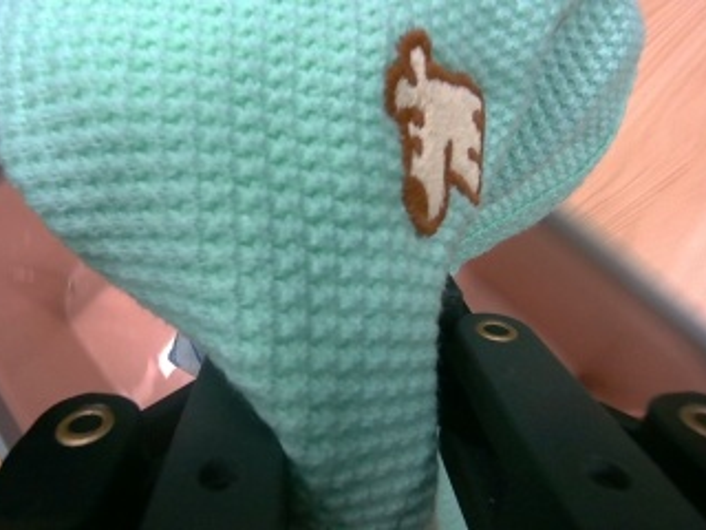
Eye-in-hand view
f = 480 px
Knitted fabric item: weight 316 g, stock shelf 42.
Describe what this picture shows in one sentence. A black gripper is holding a mint-green knitted fabric item with a brown and cream embroidered patch, above a pink surface that looks like a container.
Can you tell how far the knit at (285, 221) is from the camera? 6.1 cm
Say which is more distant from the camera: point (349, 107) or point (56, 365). point (56, 365)
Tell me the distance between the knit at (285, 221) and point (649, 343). 20.4 cm
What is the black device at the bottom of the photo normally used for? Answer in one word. Gripping
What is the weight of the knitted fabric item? The knitted fabric item weighs 316 g.
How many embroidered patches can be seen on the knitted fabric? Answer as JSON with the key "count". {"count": 1}
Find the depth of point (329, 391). 6.4 cm
